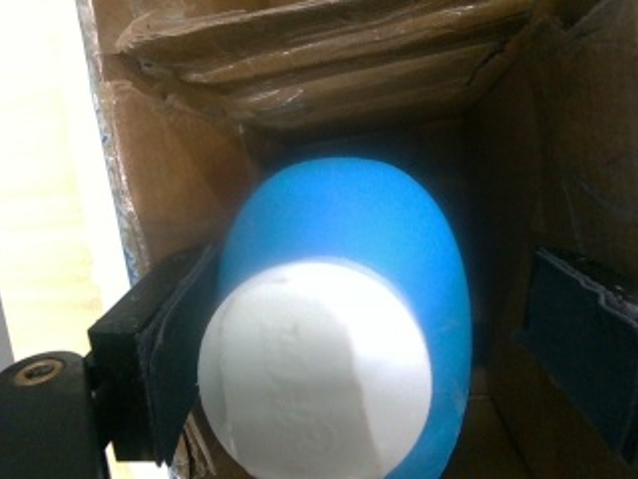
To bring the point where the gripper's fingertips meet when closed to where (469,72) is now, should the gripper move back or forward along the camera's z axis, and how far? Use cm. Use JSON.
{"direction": "forward", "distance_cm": 3.5}

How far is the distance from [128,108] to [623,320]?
0.099 meters

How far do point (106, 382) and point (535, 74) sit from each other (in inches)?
5.06

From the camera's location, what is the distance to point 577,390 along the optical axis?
0.257 ft

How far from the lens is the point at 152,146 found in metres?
0.097

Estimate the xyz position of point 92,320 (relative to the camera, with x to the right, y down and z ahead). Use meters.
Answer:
(-0.151, 0.054, 0.293)

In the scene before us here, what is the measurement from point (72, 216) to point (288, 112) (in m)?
0.198

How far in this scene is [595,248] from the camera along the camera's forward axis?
86 millimetres

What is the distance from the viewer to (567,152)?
0.355 ft

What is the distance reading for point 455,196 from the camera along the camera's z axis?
236mm

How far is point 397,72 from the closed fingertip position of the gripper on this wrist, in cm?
6.7

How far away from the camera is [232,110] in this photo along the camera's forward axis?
0.471 ft

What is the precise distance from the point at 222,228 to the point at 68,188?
0.718 feet

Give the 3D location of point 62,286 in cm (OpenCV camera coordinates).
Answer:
(-17.2, 3.2, 29.5)

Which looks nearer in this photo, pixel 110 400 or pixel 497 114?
pixel 110 400

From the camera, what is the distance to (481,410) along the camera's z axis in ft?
0.728

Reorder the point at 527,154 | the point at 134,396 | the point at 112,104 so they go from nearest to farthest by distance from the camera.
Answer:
the point at 134,396, the point at 112,104, the point at 527,154

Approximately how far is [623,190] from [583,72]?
29 mm

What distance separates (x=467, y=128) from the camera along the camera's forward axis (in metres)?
0.218

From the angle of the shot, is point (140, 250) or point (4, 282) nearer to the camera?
point (140, 250)

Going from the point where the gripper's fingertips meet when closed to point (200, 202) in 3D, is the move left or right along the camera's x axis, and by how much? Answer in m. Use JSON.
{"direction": "left", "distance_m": 0.044}

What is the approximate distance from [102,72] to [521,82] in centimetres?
11.8

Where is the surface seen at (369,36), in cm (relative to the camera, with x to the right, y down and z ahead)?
(1.3, -5.1, 10.8)

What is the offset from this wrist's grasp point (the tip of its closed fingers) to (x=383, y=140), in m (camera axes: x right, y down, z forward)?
(0.023, -0.062, 0.123)

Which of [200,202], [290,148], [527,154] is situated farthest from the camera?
[290,148]

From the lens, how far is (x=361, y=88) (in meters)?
0.150

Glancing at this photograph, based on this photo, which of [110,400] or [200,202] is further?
[200,202]
